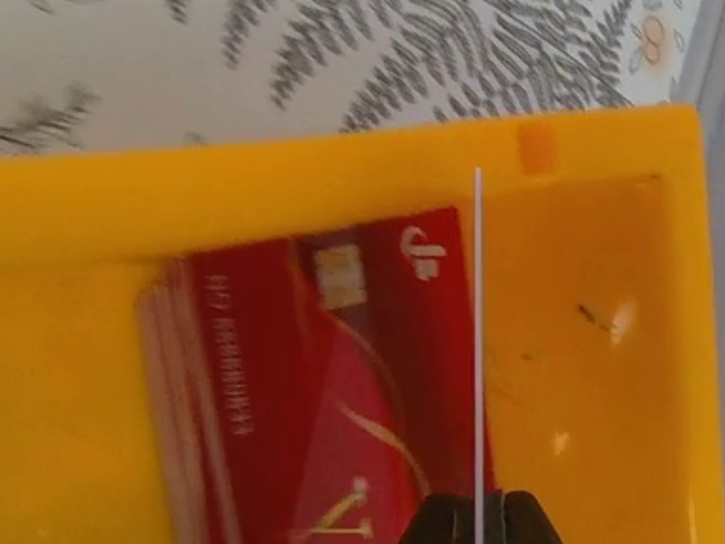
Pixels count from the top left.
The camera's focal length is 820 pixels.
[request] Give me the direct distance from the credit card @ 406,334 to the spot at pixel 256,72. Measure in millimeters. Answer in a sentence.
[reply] The 3D distance between the credit card @ 406,334 and the spot at pixel 256,72 comes to 62 mm.
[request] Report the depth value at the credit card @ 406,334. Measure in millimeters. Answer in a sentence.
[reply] In this image, the depth of the credit card @ 406,334 is roughly 148 mm.
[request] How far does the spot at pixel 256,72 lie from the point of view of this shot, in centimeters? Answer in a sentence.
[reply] The depth of the spot at pixel 256,72 is 16.7 cm.
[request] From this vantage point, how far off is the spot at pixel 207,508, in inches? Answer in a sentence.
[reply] Along the camera's viewing axis, the spot at pixel 207,508 is 5.7 in out.
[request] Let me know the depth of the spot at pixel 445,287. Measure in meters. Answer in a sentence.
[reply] From where the picture was taken, the spot at pixel 445,287 is about 0.147 m away.
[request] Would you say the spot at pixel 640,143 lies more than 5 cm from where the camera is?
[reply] yes
